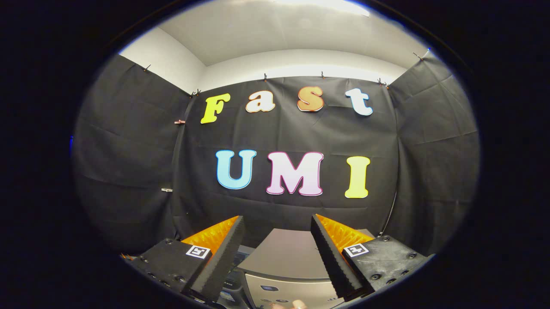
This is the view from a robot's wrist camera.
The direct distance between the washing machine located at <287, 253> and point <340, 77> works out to 150cm.
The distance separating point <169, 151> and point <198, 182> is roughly 46cm.
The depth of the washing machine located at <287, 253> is 32cm.
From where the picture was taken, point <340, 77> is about 101cm away.
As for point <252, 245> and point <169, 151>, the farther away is point <169, 151>.
